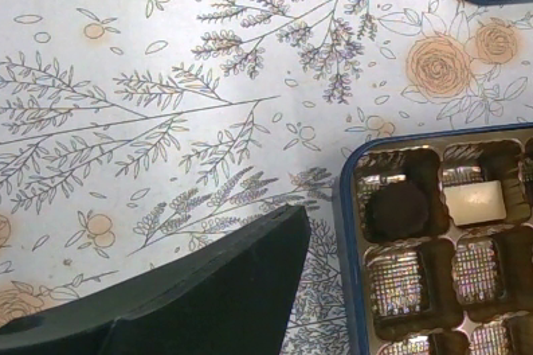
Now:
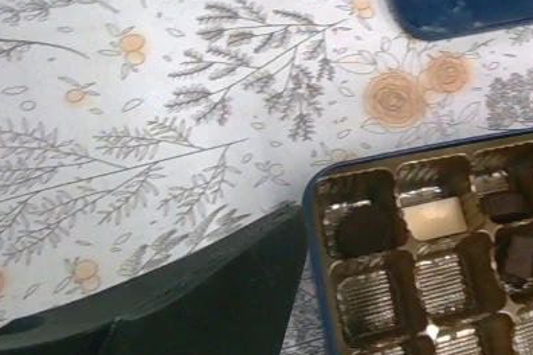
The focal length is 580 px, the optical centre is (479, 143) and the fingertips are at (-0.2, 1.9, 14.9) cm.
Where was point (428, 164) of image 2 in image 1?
[476, 146]
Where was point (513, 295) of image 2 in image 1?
out of view
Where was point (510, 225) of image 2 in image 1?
out of view
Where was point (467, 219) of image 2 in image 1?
[509, 207]
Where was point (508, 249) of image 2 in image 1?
out of view
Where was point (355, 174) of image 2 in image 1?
[398, 150]
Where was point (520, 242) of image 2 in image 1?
out of view
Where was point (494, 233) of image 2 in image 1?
out of view
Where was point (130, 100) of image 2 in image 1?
[155, 41]
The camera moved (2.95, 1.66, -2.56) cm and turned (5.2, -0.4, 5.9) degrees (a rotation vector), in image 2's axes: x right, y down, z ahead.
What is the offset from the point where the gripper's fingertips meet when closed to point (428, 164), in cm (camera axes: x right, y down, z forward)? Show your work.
Match in image 1: (476, 146)
Lens distortion: small
Corrected for the turn = (476, 146) rotated by (-5.2, 0.4, -5.9) degrees = (483, 199)
Shift in x = 483 - 428 = 55 px
Pixels from centre = 483 - 479 = 4 px
Depth = (focal length * move right - pixels from centre * move ahead) / shift = (580 * 2.95 - 4 * (-2.56)) / 55 = (1711 - (-10.24)) / 55 = 1721.24 / 55 = 31.3 cm
Right of the camera = (x - centre x) * depth / focal length = (428 - 479) * 31.3 / 580 = -2.8 cm
Down from the camera = (y - centre y) * depth / focal length = (164 - 143) * 31.3 / 580 = 1.1 cm
From the fingertips = (right, down, depth) - fingertips = (-2.8, 1.1, 31.3) - (-0.2, 1.9, 14.9) = (-2.6, -0.8, 16.4) cm
If I closed now, would that point be between the fingertips? no
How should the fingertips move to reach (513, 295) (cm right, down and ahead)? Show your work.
Match in image 1: out of view, so can't triangulate
Estimated depth ≈ 34.1 cm
Right of the camera = (x - centre x) * depth / focal length = (513 - 479) * 34.1 / 580 = 2.0 cm
Down from the camera = (y - centre y) * depth / focal length = (295 - 143) * 34.1 / 580 = 8.9 cm
From the fingertips = (right, down, depth) - fingertips = (2.0, 8.9, 34.1) - (-0.2, 1.9, 14.9) = (2.2, 7.0, 19.2) cm
If I closed now, would that point be between the fingertips? no
